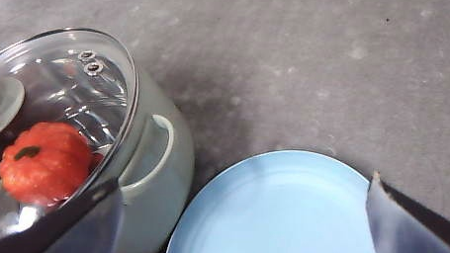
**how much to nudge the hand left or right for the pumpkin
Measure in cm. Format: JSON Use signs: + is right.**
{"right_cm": -17.5}

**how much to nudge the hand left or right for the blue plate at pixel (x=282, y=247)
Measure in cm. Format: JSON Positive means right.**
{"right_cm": 3.3}

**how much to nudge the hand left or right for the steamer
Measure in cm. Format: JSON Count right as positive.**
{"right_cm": -5.7}

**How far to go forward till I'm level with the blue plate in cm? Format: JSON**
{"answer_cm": 19.9}

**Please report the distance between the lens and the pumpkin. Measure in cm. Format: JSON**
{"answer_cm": 39.3}

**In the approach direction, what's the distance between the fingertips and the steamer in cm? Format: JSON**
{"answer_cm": 18.3}

